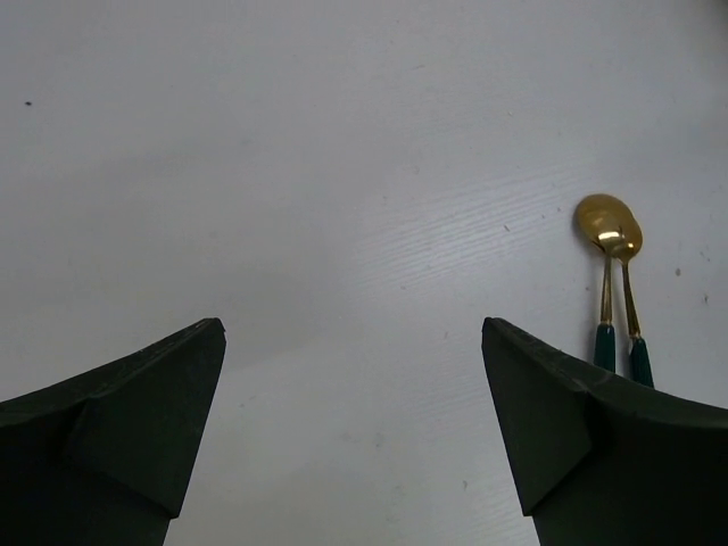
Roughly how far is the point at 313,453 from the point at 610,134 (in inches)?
12.80

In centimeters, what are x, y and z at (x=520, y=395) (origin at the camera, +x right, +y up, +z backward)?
(3.9, -3.0, -11.4)

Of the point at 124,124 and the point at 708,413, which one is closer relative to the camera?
the point at 708,413

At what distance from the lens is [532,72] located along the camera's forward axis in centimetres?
35.3

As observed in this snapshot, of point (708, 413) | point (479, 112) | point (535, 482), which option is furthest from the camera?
point (479, 112)

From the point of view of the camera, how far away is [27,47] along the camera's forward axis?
0.349 m

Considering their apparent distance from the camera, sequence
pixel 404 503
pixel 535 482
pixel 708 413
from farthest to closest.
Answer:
pixel 404 503
pixel 535 482
pixel 708 413

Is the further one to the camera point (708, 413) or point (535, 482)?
point (535, 482)

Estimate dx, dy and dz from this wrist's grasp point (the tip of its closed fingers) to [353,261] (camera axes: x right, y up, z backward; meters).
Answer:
(-0.004, 0.029, -0.173)

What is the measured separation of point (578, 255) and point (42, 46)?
44.6 cm

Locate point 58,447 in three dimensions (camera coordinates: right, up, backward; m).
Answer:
(-0.051, -0.028, -0.072)

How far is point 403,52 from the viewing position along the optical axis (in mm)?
354

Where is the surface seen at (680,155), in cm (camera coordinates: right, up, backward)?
(24.3, 9.6, -34.2)

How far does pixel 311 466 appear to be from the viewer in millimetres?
297

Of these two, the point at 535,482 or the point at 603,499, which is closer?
the point at 603,499

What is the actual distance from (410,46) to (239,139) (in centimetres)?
15.5

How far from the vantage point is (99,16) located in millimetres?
355

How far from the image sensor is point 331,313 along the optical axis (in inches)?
12.42

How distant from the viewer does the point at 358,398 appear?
305 mm

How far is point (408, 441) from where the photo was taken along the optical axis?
301 mm

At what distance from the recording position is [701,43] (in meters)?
0.360

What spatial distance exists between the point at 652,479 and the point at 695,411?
0.054ft

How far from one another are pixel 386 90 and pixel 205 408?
29.0 centimetres

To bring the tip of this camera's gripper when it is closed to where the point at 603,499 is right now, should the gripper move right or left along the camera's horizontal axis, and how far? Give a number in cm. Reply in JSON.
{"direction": "right", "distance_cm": 4.6}

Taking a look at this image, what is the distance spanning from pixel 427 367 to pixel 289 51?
0.267m

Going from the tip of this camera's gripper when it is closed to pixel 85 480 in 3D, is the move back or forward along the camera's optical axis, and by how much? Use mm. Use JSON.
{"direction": "back", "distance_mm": 70}

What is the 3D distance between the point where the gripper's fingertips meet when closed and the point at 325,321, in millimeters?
167
